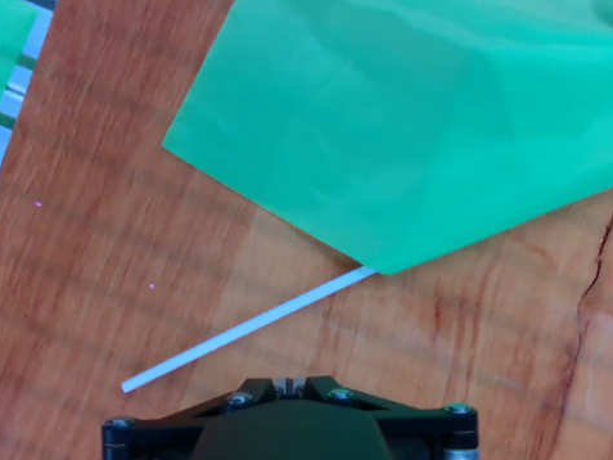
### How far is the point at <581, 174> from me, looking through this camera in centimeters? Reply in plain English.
It's about 35.9 cm away.

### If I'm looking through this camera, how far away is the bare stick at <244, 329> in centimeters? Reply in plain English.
I'd estimate 38.0 cm.

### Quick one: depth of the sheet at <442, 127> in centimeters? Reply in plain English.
Depth: 36.7 cm.

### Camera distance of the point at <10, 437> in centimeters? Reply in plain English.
Estimated at 38.8 cm.

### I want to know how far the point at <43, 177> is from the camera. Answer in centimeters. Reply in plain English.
Somewhere near 37.6 cm.

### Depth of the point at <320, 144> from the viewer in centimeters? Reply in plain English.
That's 37.2 cm.

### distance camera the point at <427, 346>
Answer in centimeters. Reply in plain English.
38.4 cm.

